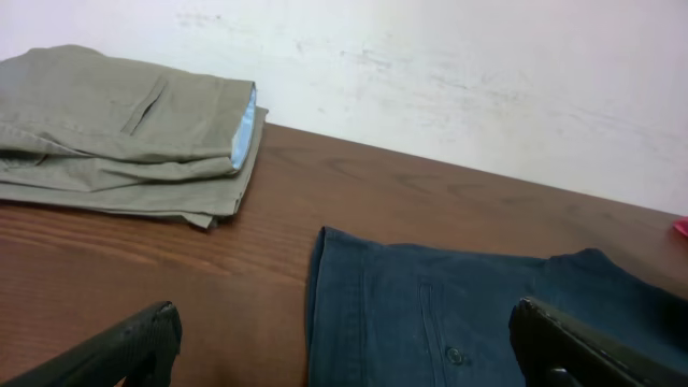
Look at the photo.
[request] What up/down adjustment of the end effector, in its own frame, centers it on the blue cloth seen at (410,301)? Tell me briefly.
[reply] It's 16.6 cm down.
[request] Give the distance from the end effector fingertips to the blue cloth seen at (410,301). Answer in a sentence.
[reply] From the end effector fingertips to the blue cloth seen at (410,301) it is 25.4 cm.
